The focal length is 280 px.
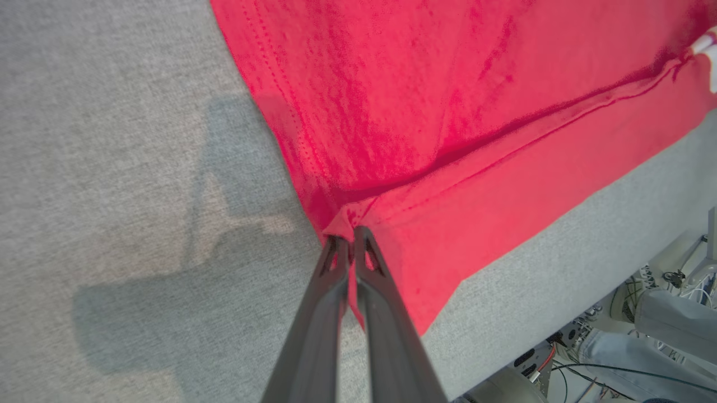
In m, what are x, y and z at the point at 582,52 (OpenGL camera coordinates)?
(0.154, 0.100, -0.182)

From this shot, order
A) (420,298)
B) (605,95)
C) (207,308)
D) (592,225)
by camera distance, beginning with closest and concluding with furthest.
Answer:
(207,308)
(420,298)
(605,95)
(592,225)

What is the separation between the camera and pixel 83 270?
10.9 centimetres

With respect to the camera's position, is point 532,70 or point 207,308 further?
point 532,70

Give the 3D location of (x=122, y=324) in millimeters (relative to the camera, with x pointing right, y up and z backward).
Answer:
(-104, -56, -117)

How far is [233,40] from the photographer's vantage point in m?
0.112

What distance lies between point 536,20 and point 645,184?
0.698 feet

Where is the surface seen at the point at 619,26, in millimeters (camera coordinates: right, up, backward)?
(193, 127, -190)

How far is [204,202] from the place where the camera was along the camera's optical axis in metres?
0.121

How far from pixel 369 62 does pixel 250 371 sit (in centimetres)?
16.5

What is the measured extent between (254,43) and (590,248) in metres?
0.299

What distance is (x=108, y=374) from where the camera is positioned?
11.8 cm

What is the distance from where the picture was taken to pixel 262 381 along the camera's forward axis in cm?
14.5

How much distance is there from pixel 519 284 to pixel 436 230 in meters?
0.103

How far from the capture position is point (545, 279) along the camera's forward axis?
221 millimetres

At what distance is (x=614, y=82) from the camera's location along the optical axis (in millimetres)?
199

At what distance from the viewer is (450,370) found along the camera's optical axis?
0.652ft

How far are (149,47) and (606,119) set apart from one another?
28.3 cm

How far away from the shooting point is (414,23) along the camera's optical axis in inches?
5.05

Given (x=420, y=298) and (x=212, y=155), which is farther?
(x=420, y=298)

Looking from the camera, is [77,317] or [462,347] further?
[462,347]

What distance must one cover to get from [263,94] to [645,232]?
388 mm

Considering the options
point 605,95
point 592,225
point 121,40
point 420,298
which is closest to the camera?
point 121,40
